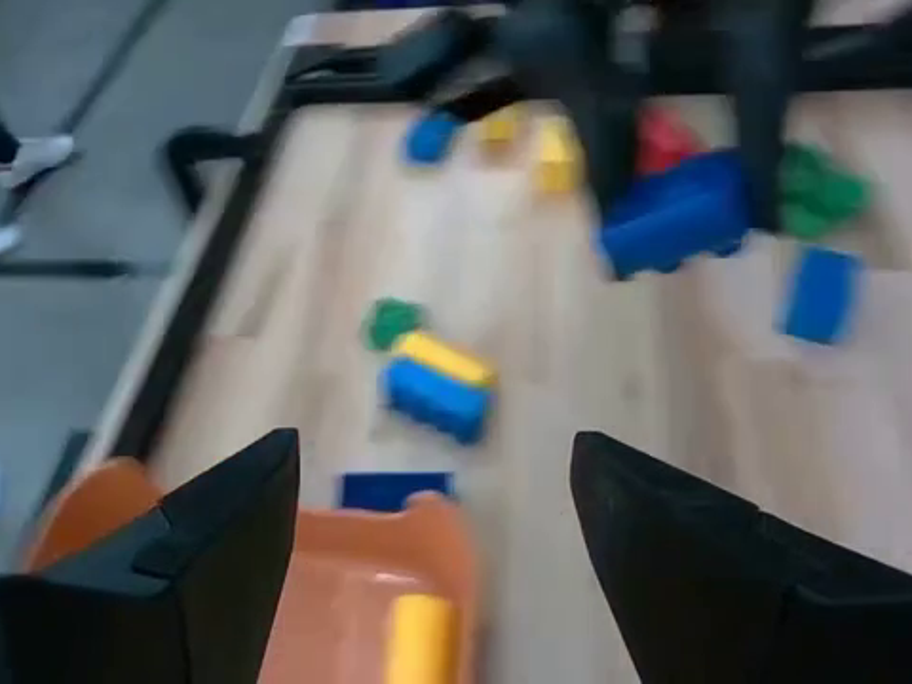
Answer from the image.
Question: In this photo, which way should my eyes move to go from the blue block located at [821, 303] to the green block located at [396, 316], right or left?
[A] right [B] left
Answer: B

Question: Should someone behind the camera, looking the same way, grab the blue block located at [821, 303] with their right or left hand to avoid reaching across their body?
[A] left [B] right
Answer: B

